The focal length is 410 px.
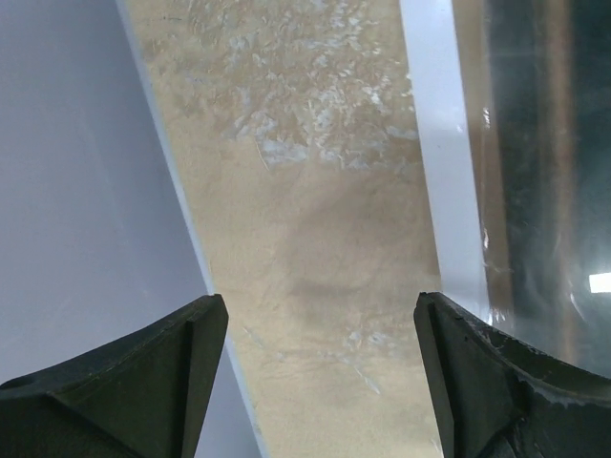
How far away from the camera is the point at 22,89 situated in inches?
7.42

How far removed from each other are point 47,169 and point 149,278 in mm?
76

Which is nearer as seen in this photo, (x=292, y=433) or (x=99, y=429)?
(x=99, y=429)

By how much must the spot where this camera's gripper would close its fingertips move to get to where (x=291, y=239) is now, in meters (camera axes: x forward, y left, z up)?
(0.040, 0.012, 0.021)

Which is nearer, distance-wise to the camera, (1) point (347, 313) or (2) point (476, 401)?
(2) point (476, 401)

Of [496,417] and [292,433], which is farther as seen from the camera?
[292,433]

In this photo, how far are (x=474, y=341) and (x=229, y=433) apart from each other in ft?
0.671

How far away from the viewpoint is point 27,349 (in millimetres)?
181

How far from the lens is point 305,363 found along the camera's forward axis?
0.679 feet

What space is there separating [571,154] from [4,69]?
0.733ft

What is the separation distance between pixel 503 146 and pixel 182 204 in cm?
15.0

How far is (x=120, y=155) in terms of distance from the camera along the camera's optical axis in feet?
0.713

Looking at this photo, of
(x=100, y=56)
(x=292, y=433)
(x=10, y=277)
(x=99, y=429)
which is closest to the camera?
(x=99, y=429)

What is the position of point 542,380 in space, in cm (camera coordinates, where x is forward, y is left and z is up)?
(6.8, -4.2, -2.7)

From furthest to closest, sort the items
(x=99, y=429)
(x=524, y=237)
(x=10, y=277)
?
(x=10, y=277) > (x=524, y=237) > (x=99, y=429)

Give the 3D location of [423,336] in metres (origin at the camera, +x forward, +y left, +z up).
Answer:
(0.156, -0.046, -0.042)

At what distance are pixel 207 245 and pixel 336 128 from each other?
0.304 feet

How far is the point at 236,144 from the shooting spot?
186 millimetres

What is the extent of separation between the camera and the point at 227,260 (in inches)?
8.22

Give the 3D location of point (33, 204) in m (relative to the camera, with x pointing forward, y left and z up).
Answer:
(0.188, 0.117, 0.010)

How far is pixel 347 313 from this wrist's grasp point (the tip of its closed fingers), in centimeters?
4.2

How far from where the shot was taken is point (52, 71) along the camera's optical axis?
0.655 ft

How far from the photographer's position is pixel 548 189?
0.435 feet

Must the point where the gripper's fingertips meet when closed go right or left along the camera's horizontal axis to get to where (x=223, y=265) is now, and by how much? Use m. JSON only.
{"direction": "left", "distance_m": 0.047}

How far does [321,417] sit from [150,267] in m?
0.124

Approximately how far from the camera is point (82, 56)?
208 millimetres

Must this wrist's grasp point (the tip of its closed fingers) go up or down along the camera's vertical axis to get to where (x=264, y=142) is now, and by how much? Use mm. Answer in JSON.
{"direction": "up", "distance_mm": 63}
